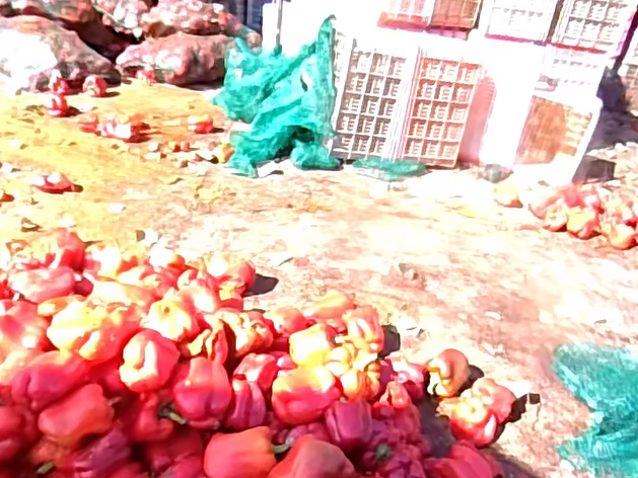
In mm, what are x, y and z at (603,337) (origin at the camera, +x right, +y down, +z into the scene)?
(605, 211, 1179)

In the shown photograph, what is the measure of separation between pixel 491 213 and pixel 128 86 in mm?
1282

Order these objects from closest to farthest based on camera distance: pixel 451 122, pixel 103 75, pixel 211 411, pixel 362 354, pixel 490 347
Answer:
pixel 211 411, pixel 362 354, pixel 490 347, pixel 451 122, pixel 103 75

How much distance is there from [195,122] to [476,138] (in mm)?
876

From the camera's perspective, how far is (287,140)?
1.770 meters

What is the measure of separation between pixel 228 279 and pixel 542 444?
2.335ft

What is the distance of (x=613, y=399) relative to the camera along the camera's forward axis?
96.5 cm

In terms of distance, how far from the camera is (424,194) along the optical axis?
1692 mm

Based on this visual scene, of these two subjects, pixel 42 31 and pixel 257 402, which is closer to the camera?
pixel 257 402

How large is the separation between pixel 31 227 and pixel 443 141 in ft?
3.732

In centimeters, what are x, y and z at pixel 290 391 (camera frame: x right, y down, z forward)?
(-4.3, 23.4, 85.1)

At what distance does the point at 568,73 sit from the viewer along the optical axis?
61.79 inches

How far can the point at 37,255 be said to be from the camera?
1.205 meters

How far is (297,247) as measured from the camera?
57.94 inches

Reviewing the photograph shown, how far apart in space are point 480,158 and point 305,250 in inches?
26.09

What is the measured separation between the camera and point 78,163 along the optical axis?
1607 mm

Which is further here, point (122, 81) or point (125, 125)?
point (122, 81)

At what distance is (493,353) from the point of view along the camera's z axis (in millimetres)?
1196

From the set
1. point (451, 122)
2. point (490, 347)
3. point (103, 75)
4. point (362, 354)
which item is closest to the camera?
point (362, 354)

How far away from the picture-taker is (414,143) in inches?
67.81

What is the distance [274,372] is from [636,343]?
2.561 feet

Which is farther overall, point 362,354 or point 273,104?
point 273,104

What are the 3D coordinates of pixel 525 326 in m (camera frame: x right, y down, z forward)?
(0.466, 0.199, 1.253)
